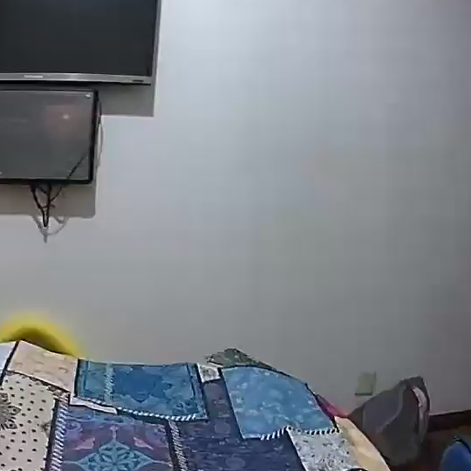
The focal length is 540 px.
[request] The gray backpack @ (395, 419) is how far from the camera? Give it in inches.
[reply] roughly 67.3 inches
